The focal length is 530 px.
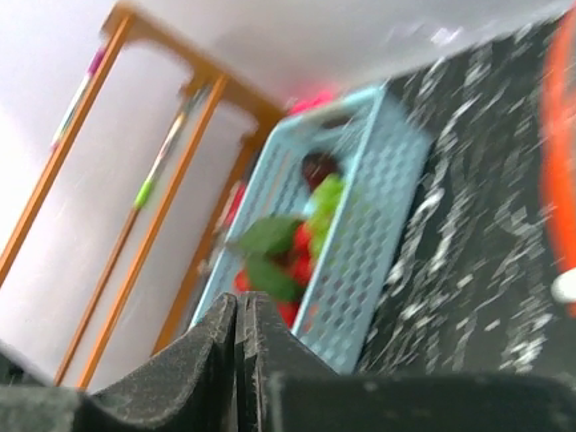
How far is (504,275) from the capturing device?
395 millimetres

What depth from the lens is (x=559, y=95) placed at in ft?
0.866

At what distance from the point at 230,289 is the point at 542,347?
360mm

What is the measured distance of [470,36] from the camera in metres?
0.565

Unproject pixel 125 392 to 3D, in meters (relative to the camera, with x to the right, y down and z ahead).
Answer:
(-0.025, 0.027, 0.078)

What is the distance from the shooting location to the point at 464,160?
19.22 inches

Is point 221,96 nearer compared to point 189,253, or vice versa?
point 221,96

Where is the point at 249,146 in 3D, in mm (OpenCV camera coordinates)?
(-65, -115, 880)

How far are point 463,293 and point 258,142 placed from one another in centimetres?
50.0

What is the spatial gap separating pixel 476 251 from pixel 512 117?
12.7cm

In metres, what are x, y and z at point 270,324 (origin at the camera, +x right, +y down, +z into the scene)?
(-0.004, 0.024, 0.112)

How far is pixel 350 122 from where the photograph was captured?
1.912 feet

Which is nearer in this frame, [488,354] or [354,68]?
[488,354]

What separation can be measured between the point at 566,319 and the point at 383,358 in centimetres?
15.8

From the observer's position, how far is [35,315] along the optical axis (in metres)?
0.736

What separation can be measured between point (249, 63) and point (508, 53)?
0.416m

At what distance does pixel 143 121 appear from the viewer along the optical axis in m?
0.809

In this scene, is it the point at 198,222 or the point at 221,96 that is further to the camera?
the point at 198,222

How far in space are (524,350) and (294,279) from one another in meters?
0.223

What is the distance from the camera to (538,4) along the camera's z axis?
1.614 feet

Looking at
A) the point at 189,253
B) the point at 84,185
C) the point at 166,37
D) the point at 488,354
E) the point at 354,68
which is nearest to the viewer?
the point at 488,354

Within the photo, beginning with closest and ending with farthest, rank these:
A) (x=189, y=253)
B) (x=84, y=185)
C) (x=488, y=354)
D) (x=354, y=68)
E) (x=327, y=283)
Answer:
(x=488, y=354) → (x=327, y=283) → (x=354, y=68) → (x=84, y=185) → (x=189, y=253)

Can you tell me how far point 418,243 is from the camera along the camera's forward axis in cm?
48.5
